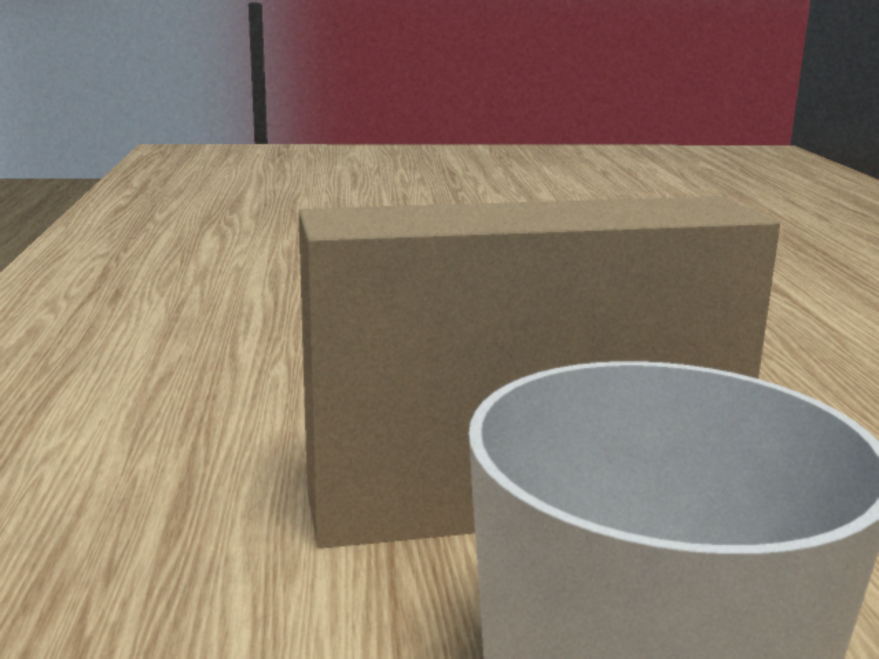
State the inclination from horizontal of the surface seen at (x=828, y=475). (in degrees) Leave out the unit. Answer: 85
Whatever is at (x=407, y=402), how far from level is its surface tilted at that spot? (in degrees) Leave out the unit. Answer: 90
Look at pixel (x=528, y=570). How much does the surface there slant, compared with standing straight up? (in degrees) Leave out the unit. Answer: 5
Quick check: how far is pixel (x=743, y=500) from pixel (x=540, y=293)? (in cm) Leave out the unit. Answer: 12.2
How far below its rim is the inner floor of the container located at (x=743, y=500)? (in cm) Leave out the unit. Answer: 10.1
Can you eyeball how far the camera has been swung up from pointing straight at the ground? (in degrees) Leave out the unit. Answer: 70
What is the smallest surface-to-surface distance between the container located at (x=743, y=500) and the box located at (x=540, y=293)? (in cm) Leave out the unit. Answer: 5.1
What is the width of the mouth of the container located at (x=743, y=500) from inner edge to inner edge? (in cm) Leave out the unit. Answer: 13.1
